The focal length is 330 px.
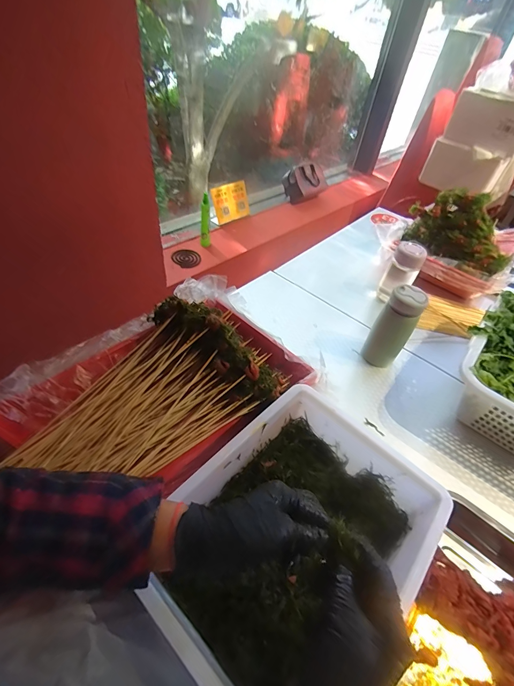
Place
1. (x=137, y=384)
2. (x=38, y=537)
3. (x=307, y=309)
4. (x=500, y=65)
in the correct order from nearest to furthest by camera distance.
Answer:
(x=38, y=537)
(x=137, y=384)
(x=307, y=309)
(x=500, y=65)

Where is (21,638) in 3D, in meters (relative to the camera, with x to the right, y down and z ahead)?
(-0.226, 0.283, 0.319)

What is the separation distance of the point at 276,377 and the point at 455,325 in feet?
1.611

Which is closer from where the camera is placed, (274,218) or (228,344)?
(228,344)

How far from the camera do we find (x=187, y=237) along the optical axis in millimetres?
1358

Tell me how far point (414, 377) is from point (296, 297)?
0.301 meters

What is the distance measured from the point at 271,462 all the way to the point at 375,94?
203.8 cm

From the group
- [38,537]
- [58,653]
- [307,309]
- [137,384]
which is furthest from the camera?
[307,309]

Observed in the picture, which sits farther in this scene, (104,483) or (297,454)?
(297,454)

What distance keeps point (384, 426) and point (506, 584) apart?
0.785 ft

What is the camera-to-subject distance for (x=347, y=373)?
0.634 m

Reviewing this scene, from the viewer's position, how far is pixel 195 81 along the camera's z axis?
78.11 inches

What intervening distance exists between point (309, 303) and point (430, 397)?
31.7cm

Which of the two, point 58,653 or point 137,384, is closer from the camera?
point 58,653

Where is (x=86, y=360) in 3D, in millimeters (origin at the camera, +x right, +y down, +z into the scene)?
(-253, 27, 495)

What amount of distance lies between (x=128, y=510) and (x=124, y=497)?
0.041ft

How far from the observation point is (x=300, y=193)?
5.277ft

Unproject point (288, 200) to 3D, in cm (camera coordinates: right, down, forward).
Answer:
(15.5, -70.4, 164.9)

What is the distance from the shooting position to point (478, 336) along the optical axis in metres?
0.560

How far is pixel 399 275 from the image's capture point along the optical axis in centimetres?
73.8

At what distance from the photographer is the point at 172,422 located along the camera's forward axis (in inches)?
17.84

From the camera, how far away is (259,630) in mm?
344

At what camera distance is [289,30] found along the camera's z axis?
2.077m
